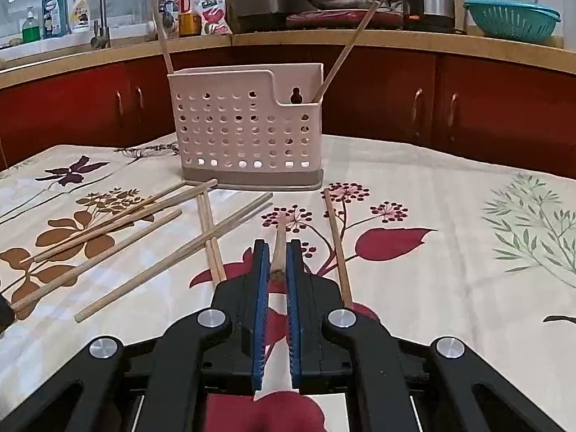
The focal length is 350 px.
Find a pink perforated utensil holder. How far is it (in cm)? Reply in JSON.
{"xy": [241, 128], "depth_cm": 41.1}
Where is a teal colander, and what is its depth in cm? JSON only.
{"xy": [500, 19], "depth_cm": 72.6}
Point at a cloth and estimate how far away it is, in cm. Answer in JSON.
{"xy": [447, 248], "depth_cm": 29.3}
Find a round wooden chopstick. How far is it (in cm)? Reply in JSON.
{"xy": [238, 217], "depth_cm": 36.7}
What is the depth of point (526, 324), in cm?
18.9
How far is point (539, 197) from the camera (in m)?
0.359
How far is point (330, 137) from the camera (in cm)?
64.8
